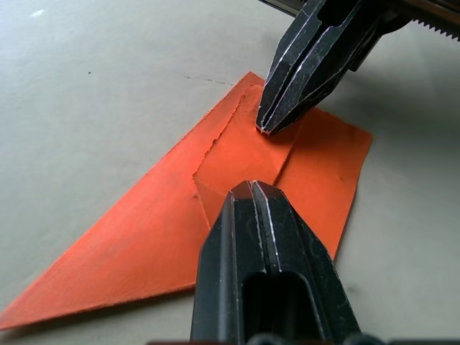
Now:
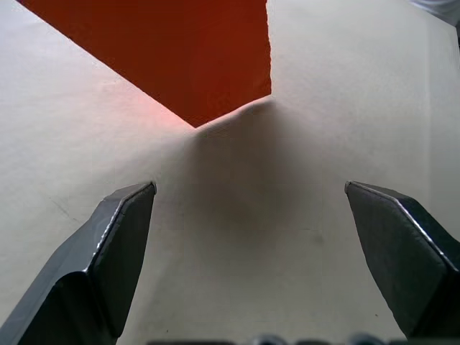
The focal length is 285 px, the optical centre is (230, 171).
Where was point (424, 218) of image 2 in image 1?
on the gripper
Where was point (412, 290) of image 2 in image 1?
on the gripper
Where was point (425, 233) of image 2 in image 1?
on the gripper
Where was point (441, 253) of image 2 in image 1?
on the gripper
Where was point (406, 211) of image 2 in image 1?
on the gripper
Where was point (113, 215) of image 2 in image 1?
on the gripper
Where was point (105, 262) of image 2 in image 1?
on the gripper
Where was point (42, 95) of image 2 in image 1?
out of view
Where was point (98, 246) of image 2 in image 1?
on the gripper
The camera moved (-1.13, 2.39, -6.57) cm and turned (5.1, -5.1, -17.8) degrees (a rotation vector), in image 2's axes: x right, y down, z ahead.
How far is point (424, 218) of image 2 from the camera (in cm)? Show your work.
Match in image 1: it moves with the camera, so can't triangulate
Depth ≈ 6.9 cm
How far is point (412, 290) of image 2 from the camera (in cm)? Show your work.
Match in image 1: it moves with the camera, so can't triangulate
Depth ≈ 6.7 cm
